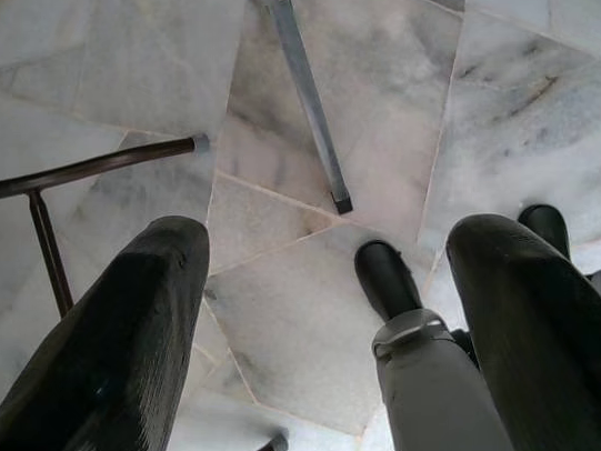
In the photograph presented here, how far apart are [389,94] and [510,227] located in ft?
1.934

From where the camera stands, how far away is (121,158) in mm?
582

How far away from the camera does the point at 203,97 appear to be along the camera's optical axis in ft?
2.155

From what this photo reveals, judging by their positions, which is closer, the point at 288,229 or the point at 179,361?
the point at 179,361

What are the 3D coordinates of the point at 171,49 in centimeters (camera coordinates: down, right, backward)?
(-25.7, -18.7, -65.4)

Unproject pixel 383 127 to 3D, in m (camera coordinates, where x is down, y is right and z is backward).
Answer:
(-0.141, 0.120, -0.648)

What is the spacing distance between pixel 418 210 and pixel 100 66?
51.1 cm

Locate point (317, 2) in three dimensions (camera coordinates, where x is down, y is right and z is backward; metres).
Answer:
(-0.318, 0.024, -0.638)

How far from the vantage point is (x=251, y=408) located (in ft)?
2.269

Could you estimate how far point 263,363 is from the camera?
684 millimetres

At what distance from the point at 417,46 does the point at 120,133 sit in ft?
1.474

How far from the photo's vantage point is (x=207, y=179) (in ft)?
2.186

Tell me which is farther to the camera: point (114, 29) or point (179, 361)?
point (114, 29)

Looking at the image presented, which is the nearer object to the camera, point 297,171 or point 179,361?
point 179,361

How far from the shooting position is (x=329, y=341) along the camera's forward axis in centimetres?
67.7

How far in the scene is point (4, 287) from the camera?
69.4 centimetres

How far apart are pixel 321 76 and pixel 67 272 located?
48.0cm

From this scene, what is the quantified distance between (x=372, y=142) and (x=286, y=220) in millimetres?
168

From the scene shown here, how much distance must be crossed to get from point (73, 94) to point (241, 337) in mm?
437

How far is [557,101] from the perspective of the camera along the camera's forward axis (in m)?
0.635

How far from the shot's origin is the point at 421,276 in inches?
26.12
